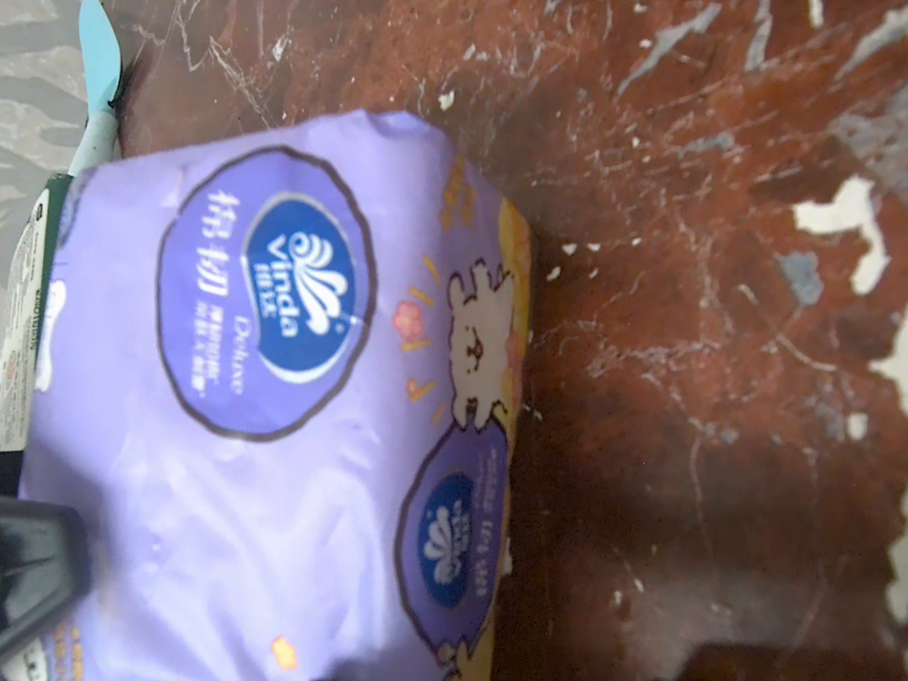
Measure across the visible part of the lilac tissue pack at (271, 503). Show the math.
Actual span ~ 10.1 cm
Opposite edges: (23, 473), (506, 533)
Span in the image = sqrt((506 - 23)**2 + (533 - 473)**2) = 487 px
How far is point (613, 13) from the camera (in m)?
0.123
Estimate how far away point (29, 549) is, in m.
0.099
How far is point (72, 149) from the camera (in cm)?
55.7
